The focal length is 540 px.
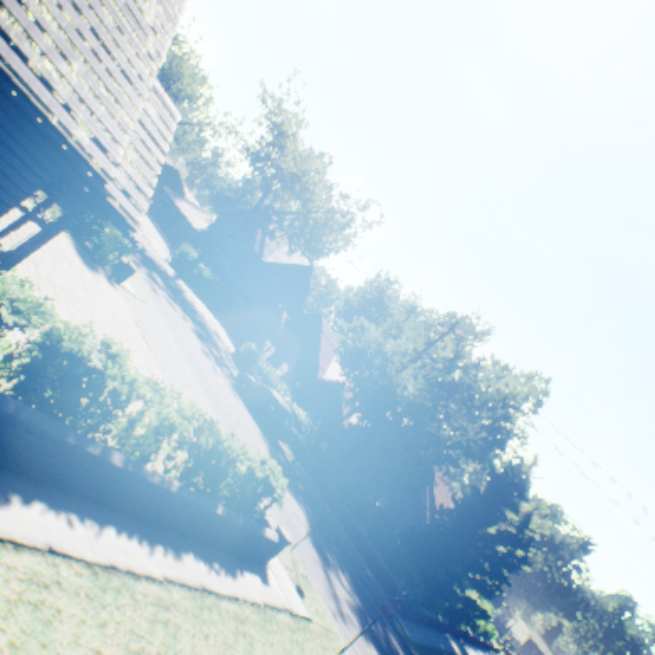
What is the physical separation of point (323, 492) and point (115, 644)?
25.0m

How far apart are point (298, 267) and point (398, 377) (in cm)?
3322

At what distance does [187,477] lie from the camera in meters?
11.5

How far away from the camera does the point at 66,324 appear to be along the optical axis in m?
8.78

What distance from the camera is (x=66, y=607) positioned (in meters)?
6.95

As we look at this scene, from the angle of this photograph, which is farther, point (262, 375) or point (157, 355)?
point (262, 375)

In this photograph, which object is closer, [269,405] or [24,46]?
[24,46]

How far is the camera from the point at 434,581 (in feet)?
96.4

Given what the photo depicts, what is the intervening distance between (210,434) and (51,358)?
431 cm

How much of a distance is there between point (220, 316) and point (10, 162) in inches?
1858

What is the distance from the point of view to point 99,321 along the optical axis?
16.5 metres

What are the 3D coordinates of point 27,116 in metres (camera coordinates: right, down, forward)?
(-4.30, -3.04, 7.39)

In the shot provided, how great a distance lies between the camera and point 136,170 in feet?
33.0

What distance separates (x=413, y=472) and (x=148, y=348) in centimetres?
1714

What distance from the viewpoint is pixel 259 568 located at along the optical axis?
14.1 m

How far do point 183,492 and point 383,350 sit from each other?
2628 centimetres

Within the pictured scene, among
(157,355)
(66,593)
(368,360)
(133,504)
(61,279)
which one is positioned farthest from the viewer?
(368,360)

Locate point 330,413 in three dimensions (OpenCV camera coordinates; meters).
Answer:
(0.17, 6.63, 43.95)

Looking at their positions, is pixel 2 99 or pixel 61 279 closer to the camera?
pixel 2 99

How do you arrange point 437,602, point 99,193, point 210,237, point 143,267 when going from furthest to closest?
point 210,237, point 143,267, point 437,602, point 99,193

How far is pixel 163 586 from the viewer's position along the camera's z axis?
9.34 metres

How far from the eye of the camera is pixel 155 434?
33.1ft

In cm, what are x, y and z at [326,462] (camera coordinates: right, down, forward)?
(-7, 797, 3373)
